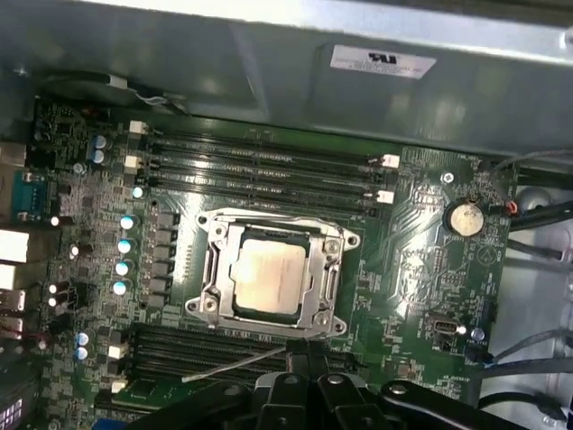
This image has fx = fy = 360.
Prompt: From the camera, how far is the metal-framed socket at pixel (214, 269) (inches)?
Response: 9

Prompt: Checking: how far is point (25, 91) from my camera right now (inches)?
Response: 7

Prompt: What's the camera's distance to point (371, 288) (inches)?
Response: 9

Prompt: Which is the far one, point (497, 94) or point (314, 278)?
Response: point (314, 278)

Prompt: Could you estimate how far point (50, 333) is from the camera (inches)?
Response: 8

